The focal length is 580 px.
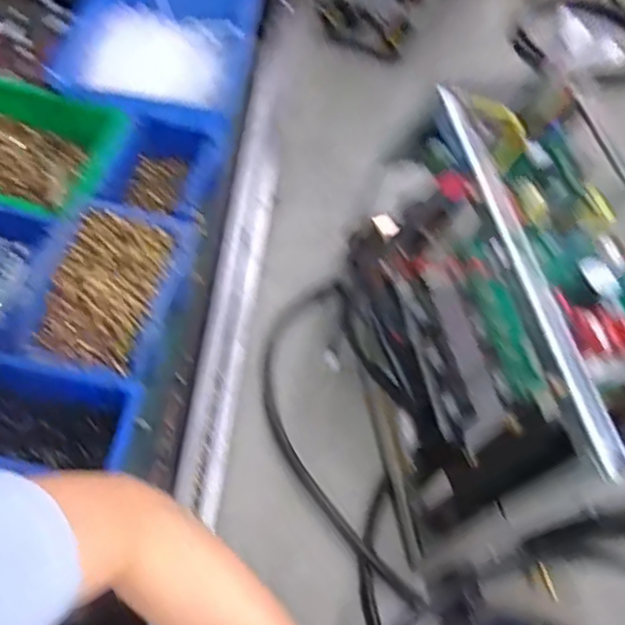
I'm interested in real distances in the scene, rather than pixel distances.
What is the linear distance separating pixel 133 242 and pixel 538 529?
1.334 feet

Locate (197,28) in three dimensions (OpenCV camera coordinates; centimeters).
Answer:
(-16.4, -36.8, 83.8)

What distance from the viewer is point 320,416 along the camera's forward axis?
1.906ft

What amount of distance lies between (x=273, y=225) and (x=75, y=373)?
1.127 feet

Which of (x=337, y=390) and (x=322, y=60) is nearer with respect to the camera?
(x=337, y=390)

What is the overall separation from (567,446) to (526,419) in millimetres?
42

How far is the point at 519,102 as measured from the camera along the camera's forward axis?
536 millimetres

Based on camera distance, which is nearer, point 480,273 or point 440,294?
point 480,273

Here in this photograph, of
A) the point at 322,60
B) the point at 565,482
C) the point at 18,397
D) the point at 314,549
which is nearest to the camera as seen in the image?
the point at 565,482

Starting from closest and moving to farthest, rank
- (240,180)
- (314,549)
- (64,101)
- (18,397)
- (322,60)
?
(18,397) < (314,549) < (64,101) < (240,180) < (322,60)

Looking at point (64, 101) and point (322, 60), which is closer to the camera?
point (64, 101)

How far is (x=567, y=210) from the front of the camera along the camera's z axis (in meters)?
0.493

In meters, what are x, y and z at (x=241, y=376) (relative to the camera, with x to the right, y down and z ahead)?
(-0.077, 0.069, 0.593)

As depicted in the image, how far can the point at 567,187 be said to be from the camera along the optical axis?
19.74 inches

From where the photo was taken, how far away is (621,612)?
1.638 ft

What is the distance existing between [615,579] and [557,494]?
21.4 centimetres

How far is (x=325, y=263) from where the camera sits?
680 mm

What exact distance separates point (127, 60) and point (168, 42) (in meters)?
0.061

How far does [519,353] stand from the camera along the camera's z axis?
41.4cm

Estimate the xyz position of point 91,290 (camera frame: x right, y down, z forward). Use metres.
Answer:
(-0.198, -0.019, 0.499)

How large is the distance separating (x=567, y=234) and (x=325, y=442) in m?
0.256

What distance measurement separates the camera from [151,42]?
0.836 meters

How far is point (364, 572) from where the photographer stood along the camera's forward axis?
1.577 ft
